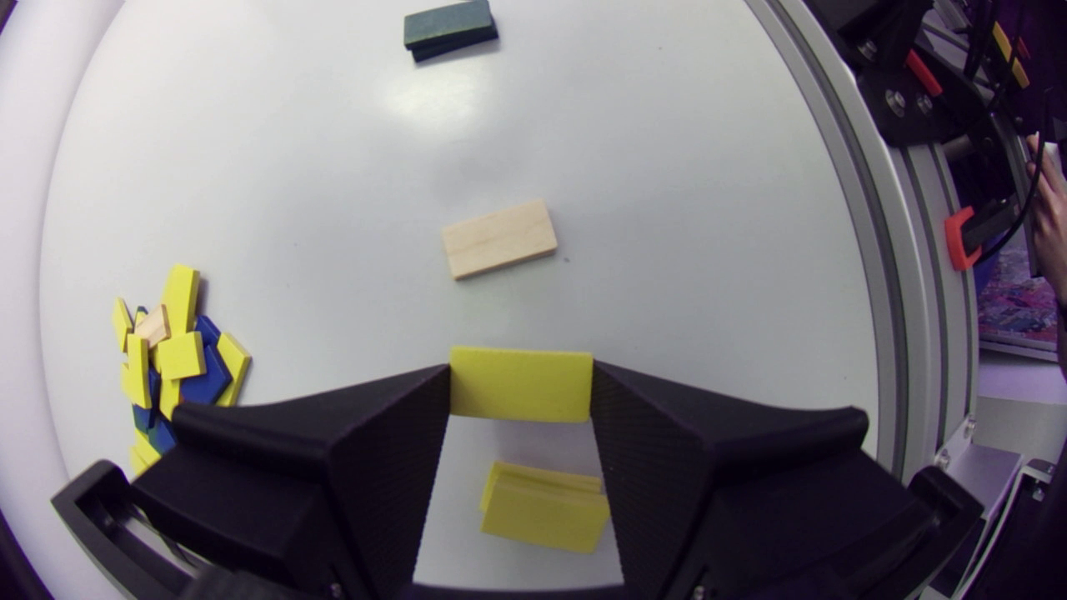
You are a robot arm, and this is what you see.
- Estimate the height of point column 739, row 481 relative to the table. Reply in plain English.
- Its height is 0.087 meters.
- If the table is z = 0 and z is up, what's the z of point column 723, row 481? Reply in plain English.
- It's 0.087 meters up.
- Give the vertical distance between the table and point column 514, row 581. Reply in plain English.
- It's 0.000 meters up.
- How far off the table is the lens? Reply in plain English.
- It's 0.141 meters up.
